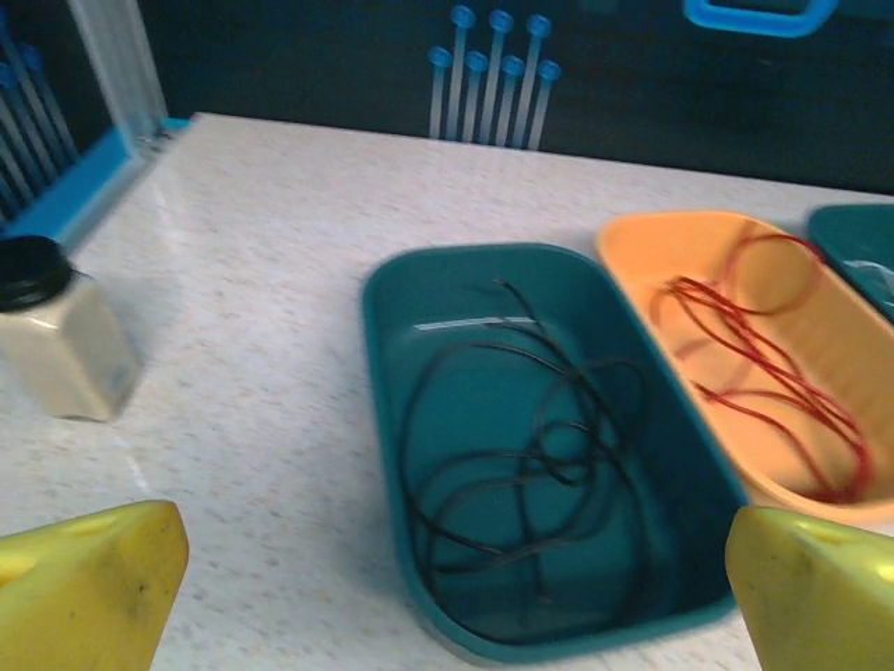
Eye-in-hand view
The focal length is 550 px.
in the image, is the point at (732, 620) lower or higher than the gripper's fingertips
lower
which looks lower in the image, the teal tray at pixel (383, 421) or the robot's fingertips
the robot's fingertips
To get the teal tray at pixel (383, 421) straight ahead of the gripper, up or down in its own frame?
down
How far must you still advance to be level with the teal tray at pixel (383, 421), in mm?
146 mm
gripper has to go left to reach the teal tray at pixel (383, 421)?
yep
